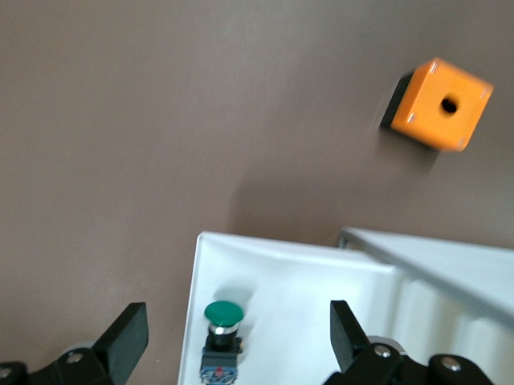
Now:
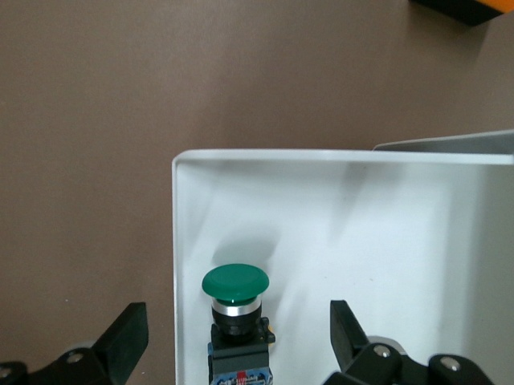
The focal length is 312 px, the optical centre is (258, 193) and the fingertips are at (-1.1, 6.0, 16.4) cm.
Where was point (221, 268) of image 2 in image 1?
[217, 303]
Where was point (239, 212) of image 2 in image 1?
[234, 270]
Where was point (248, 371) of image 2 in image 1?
[224, 368]
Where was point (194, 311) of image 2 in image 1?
[197, 326]
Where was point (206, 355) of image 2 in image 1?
[201, 354]
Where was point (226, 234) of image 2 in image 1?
[223, 282]
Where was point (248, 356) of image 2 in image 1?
[225, 358]
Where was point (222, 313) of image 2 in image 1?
[213, 330]
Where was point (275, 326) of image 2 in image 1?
[246, 343]
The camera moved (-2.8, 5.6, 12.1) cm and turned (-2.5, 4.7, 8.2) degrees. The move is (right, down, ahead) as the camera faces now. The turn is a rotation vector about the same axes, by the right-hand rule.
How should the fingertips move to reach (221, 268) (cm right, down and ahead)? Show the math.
Same point in image 1: (217, 303)
Lens distortion: small
With the camera's turn undone = (217, 303) rotated by (2.5, -4.7, -8.2) degrees = (207, 296)
Disparity in y = 296 - 268 = 28 px
Pixels from centre = 296 - 193 = 103 px
Depth = (focal length · move down - pixels from centre · move ahead) / disparity = (312 · 5.6 - 103 · 12.1) / 28 = (1747.2 - 1246.3) / 28 = 500.9 / 28 = 17.9 cm
Right of the camera = (x - centre x) · depth / focal length = (221 - 258) · 17.9 / 312 = -2.1 cm
Down from the camera = (y - centre y) · depth / focal length = (268 - 193) · 17.9 / 312 = 4.3 cm
From the fingertips = (right, down, depth) - fingertips = (-2.1, 4.3, 17.9) - (-1.1, 6.0, 16.4) = (-1.0, -1.7, 1.5) cm
Between the fingers? no
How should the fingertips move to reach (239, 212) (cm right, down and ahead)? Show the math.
Same point in image 1: (234, 270)
Lens distortion: small
With the camera's turn undone = (234, 270) rotated by (2.5, -4.7, -8.2) degrees = (219, 261)
Disparity in y = 261 - 212 = 49 px
Pixels from centre = 261 - 193 = 68 px
Depth = (focal length · move down - pixels from centre · move ahead) / disparity = (312 · 5.6 - 68 · 12.1) / 49 = (1747.2 - 822.8) / 49 = 924.4 / 49 = 18.9 cm
Right of the camera = (x - centre x) · depth / focal length = (239 - 258) · 18.9 / 312 = -1.2 cm
Down from the camera = (y - centre y) · depth / focal length = (212 - 193) · 18.9 / 312 = 1.2 cm
From the fingertips = (right, down, depth) - fingertips = (-1.2, 1.2, 18.9) - (-1.1, 6.0, 16.4) = (-0.1, -4.8, 2.5) cm
Between the fingers? no
